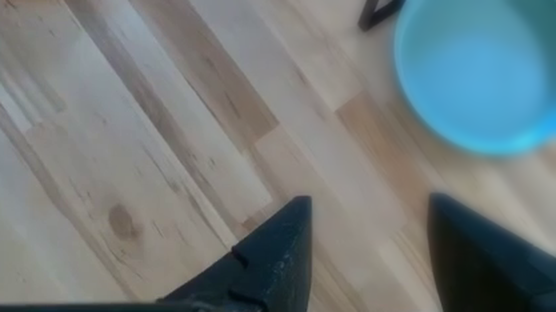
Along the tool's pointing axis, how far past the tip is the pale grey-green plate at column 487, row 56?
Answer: Around 32.7 cm to go.
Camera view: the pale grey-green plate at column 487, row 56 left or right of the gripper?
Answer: Right for the pale grey-green plate at column 487, row 56.
